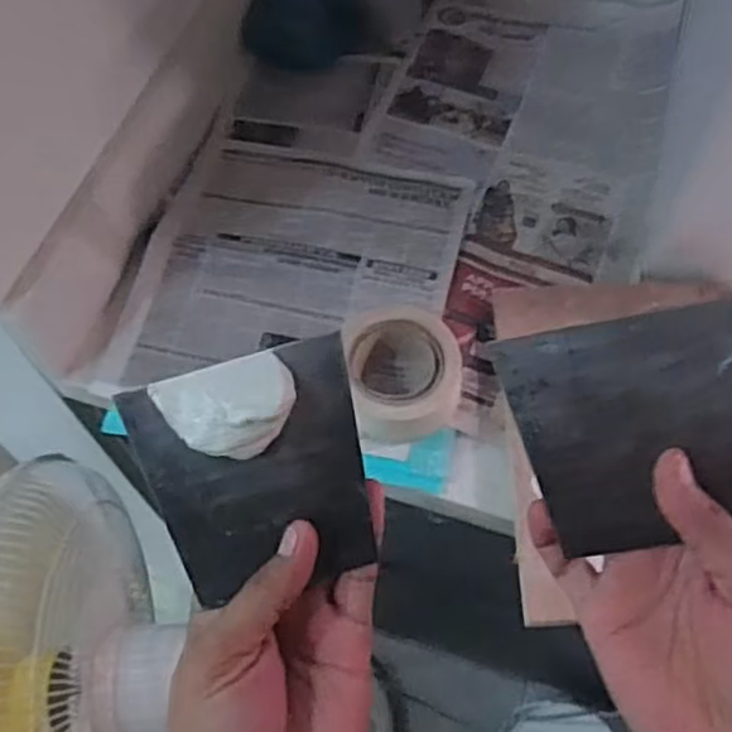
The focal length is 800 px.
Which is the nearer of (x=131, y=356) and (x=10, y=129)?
(x=10, y=129)

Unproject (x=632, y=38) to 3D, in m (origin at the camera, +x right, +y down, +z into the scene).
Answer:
(0.293, -0.358, 0.875)

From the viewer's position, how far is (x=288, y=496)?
13.51 inches

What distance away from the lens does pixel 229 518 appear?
342 millimetres

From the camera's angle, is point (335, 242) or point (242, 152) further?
point (242, 152)

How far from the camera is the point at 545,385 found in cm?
33.9

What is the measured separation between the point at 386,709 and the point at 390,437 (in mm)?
825

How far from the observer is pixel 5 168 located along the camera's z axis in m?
0.633

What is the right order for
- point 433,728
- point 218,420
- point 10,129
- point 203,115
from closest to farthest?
point 218,420 < point 10,129 < point 203,115 < point 433,728

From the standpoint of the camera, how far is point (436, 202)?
2.645 ft

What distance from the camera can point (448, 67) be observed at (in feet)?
2.957

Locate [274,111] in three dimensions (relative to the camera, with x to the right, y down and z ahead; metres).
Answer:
(-0.099, -0.277, 0.892)

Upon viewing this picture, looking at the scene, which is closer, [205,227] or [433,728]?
[205,227]

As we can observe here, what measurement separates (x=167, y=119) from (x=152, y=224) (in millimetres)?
101

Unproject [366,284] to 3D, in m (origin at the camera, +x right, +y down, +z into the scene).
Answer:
(0.001, -0.076, 0.755)

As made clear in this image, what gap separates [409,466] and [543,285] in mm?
219

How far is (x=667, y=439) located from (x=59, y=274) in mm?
542

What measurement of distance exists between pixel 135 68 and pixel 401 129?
0.894 feet

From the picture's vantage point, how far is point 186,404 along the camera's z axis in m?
0.330

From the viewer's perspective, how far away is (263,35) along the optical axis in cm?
91.4

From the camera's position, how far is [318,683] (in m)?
0.325

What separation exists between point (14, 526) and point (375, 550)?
0.420 meters

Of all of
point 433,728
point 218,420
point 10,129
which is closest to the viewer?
point 218,420
